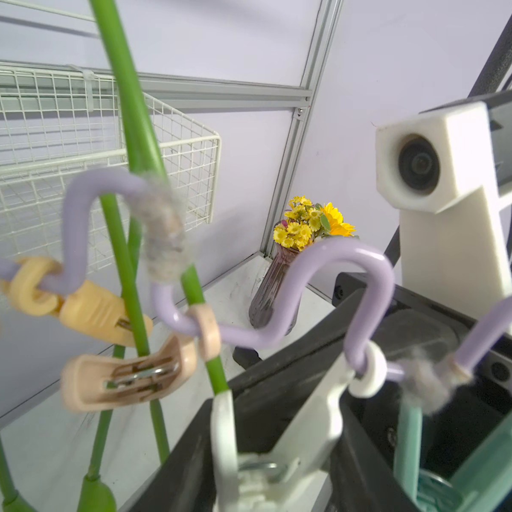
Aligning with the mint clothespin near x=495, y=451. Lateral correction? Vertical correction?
Right: 69mm, down: 6mm.
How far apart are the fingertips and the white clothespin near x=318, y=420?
~21mm.
